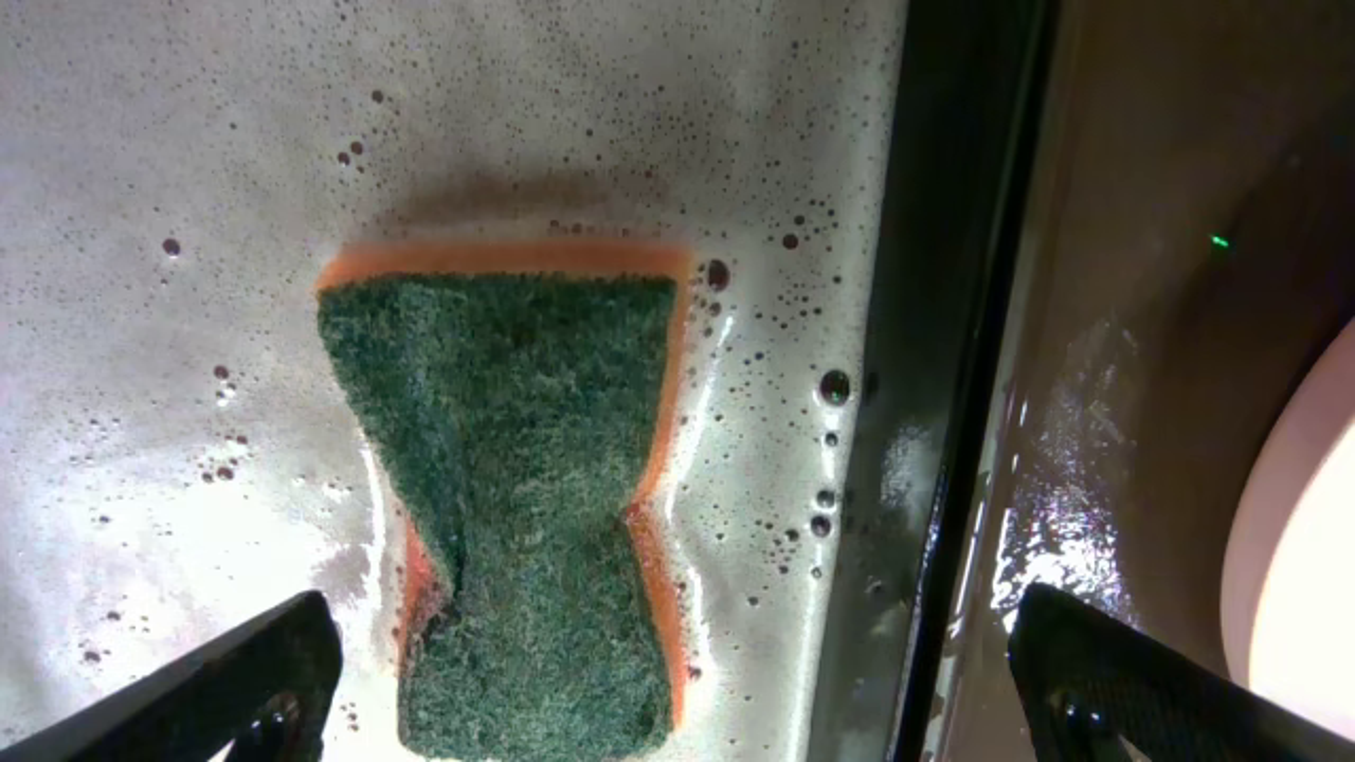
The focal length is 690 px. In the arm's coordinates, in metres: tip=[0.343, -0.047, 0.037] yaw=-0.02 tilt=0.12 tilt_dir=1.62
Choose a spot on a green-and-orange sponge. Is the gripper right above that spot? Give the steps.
Green-and-orange sponge: pixel (530, 485)
Spot straight below the gripper: (676, 517)
Offset right in the picture ~ -0.021 m
Offset up in the picture ~ 0.015 m
Picture right, in the arm's axes = (cos(yaw), sin(yaw)) = (cos(-0.02), sin(-0.02)) = (1.000, -0.020)
Picture up, in the arm's axes = (-sin(yaw), cos(yaw)) = (0.020, 1.000)
Move = offset right * picture right + offset up * picture up = -0.021 * (1.000, -0.020) + 0.015 * (0.020, 1.000) = (-0.021, 0.015) m
Target = tip + move = (0.343, -0.047) + (-0.021, 0.015) = (0.322, -0.032) m
Length of the move = sqrt((-0.021)**2 + 0.015**2) = 0.026 m
Lined up (within 0.02 m)? 0.026 >= 0.02, so no
